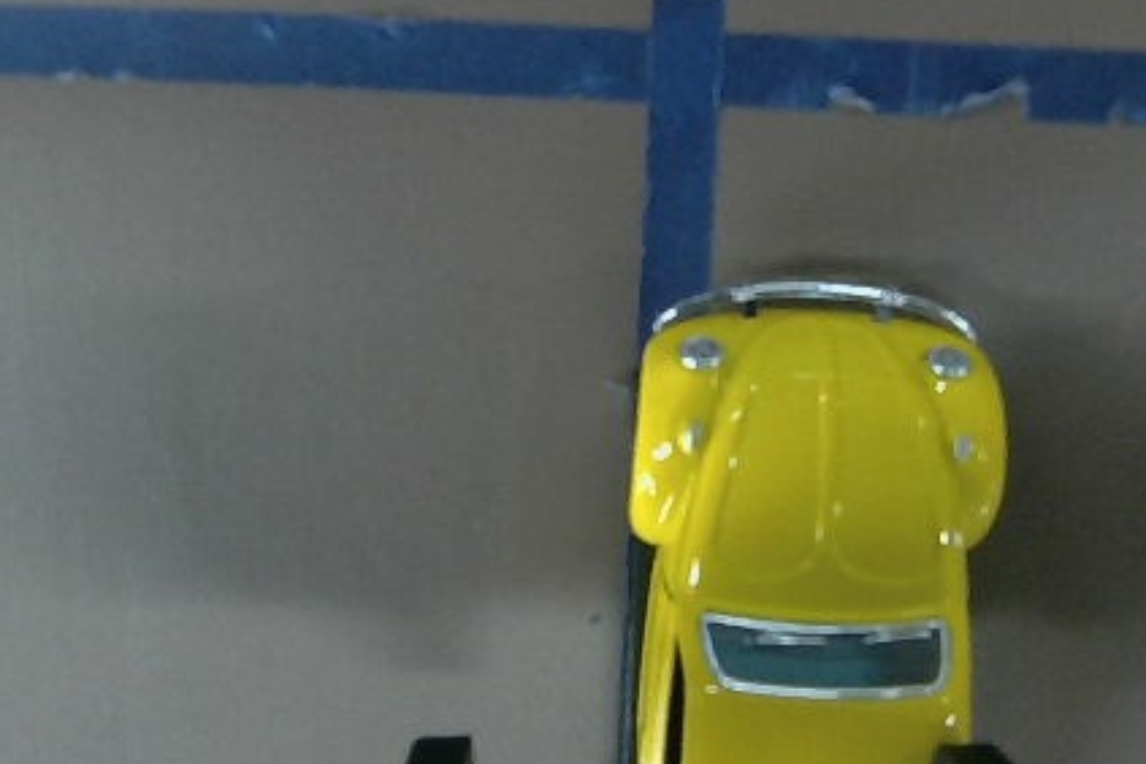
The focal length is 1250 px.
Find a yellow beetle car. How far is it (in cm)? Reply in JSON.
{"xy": [808, 648], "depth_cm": 14.6}
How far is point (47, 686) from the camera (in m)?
0.19
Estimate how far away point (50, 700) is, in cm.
19.2
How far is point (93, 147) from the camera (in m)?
0.18
